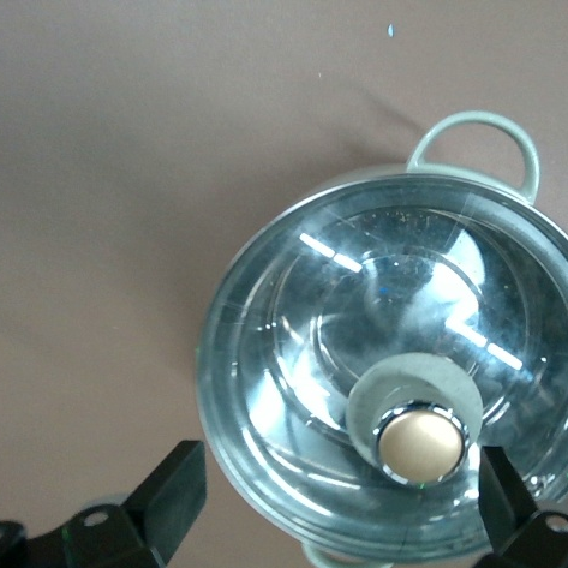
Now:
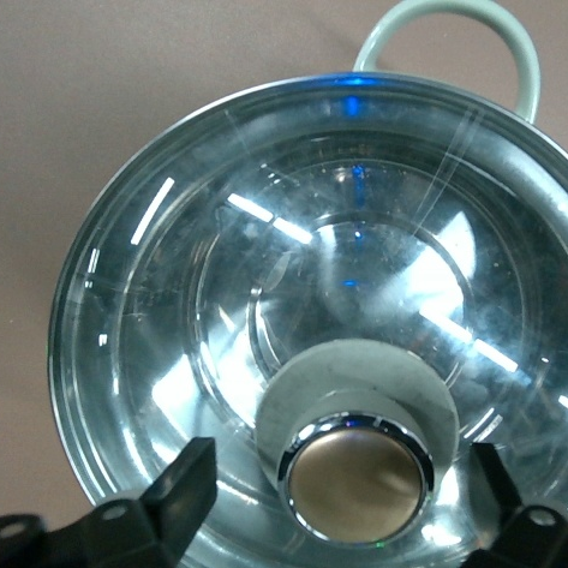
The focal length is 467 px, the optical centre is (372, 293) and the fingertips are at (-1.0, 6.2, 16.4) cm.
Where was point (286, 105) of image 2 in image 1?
[365, 190]
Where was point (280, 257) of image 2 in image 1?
[337, 282]
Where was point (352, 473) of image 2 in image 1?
[418, 439]
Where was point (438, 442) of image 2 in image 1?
[470, 419]
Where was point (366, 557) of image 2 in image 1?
[419, 510]
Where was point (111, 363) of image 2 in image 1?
[231, 365]
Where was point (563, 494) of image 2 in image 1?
[556, 459]
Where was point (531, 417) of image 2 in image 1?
[532, 404]
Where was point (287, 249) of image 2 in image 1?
[343, 276]
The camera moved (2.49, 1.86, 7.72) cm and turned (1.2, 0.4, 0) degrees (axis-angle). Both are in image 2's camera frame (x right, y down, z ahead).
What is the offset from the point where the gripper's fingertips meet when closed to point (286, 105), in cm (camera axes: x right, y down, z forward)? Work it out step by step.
Match in image 1: (365, 190)
Lens distortion: small
Corrected for the turn = (365, 190) rotated by (-1.2, -0.4, 0) degrees = (362, 200)
Shift in y = 200 - 105 = 95 px
Pixels from centre = 200 - 293 = -93 px
Depth = (focal length * move down - pixels from centre * move ahead) / shift = (467 * 1.86 - (-93) * 7.72) / 95 = (868.62 - (-717.96)) / 95 = 1586.58 / 95 = 16.7 cm
Right of the camera = (x - centre x) * depth / focal length = (286 - 372) * 16.7 / 467 = -3.1 cm
Down from the camera = (y - centre y) * depth / focal length = (105 - 293) * 16.7 / 467 = -6.7 cm
Offset = (right, down, depth) - fingertips = (-3.1, -6.7, 16.7) - (-1.0, 6.2, 16.4) = (-2.1, -12.9, 0.3) cm
If I closed now, would that point be between the fingertips? no
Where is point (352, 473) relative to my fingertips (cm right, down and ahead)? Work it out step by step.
Match in image 1: (418, 439)
Lens distortion: small
Corrected for the turn = (418, 439) rotated by (-1.2, -0.4, 0) degrees = (415, 450)
Shift in x = 415 - 352 = 63 px
Pixels from centre = 415 - 372 = 43 px
Depth = (focal length * move right - pixels from centre * move ahead) / shift = (467 * 2.49 - 43 * 7.72) / 63 = (1162.83 - 331.96) / 63 = 830.87 / 63 = 13.2 cm
Right of the camera = (x - centre x) * depth / focal length = (352 - 372) * 13.2 / 467 = -0.6 cm
Down from the camera = (y - centre y) * depth / focal length = (473 - 293) * 13.2 / 467 = 5.1 cm
Offset = (right, down, depth) - fingertips = (-0.6, 5.1, 13.2) - (-1.0, 6.2, 16.4) = (0.4, -1.1, -3.2) cm
If I closed now, would that point be between the fingertips? maybe
